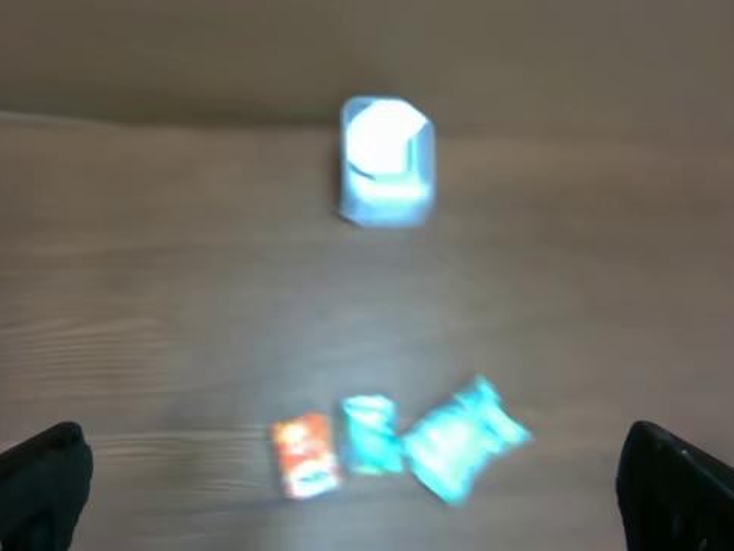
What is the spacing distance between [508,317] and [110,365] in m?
0.457

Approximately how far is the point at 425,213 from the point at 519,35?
224 millimetres

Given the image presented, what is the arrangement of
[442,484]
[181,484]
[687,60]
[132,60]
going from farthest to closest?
[687,60] → [132,60] → [442,484] → [181,484]

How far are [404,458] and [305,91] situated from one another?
44.5 cm

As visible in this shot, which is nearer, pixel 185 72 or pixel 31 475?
pixel 31 475

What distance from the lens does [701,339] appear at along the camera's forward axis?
0.655 m

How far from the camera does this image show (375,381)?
55.5 cm

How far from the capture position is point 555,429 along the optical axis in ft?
1.886

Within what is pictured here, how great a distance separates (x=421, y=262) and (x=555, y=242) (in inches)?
7.39

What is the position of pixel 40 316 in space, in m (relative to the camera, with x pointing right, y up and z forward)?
(-0.354, -0.044, 0.509)

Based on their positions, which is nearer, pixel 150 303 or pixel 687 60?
pixel 150 303

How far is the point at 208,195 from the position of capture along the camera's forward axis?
0.599 metres

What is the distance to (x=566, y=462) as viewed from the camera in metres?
0.563

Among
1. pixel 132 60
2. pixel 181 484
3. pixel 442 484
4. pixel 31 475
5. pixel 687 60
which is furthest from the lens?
pixel 687 60

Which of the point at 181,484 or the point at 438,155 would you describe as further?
the point at 438,155

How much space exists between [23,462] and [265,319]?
19.20 inches

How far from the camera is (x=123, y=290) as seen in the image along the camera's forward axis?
0.537m

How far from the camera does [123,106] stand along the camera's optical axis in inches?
24.24

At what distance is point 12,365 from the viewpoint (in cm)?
48.7

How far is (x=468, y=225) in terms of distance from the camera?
652 millimetres

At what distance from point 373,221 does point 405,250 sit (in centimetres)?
5.4

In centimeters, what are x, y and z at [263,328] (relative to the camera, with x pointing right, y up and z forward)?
(-11.7, -5.9, 55.3)

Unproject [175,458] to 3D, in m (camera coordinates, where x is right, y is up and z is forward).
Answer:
(-0.194, -0.185, 0.487)
